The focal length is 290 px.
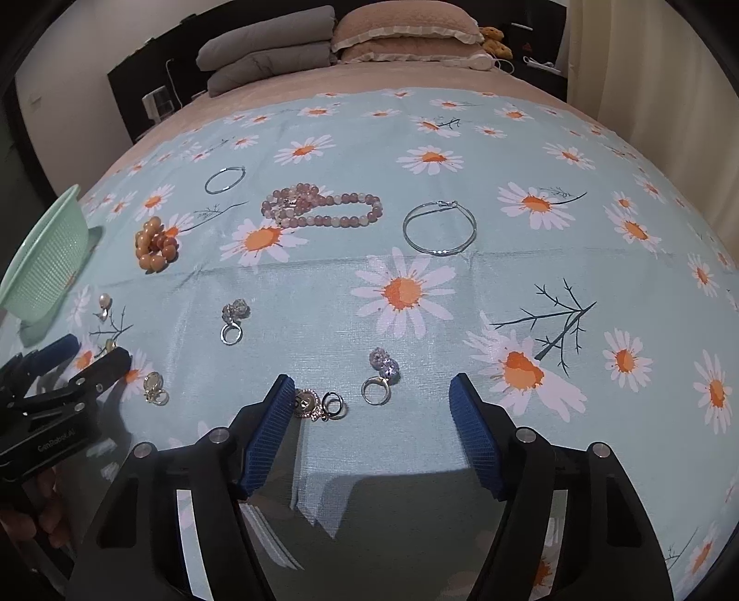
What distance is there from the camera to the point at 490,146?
0.804 feet

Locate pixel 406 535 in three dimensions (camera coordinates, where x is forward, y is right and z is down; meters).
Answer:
(0.082, 0.014, 0.086)

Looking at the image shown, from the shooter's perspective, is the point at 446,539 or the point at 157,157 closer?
the point at 446,539

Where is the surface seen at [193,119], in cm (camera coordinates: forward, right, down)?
(58.9, -52.7, -56.2)

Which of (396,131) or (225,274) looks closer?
(225,274)

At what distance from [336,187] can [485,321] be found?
151mm

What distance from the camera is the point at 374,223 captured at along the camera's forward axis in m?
0.178

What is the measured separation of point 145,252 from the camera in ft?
0.563

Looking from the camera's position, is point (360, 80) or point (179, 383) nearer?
point (179, 383)

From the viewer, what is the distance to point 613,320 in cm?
12.3

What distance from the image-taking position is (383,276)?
0.506 ft

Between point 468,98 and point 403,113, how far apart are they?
0.180 m

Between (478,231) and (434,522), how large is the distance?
16.1cm

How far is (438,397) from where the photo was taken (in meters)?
0.116

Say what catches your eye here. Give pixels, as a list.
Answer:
- crystal silver ring (379, 382)

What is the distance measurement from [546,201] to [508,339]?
134 mm

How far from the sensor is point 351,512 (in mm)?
89

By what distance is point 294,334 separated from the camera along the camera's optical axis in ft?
0.455
